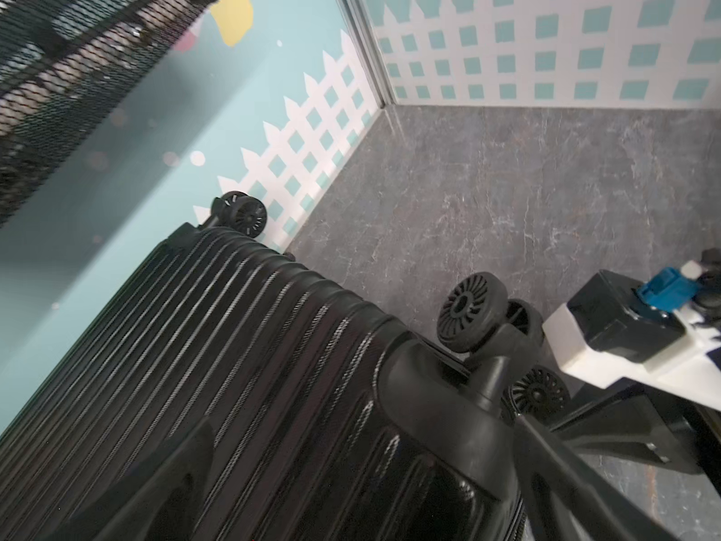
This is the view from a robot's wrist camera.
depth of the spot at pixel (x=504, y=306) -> about 16 cm
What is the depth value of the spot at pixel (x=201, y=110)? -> about 45 cm
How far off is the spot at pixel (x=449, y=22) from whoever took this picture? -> about 52 cm
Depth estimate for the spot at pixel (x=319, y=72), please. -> about 57 cm
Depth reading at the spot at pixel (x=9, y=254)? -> about 36 cm
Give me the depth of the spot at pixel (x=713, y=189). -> about 33 cm
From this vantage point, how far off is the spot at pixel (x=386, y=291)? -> about 43 cm
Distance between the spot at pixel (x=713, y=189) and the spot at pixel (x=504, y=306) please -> about 37 cm
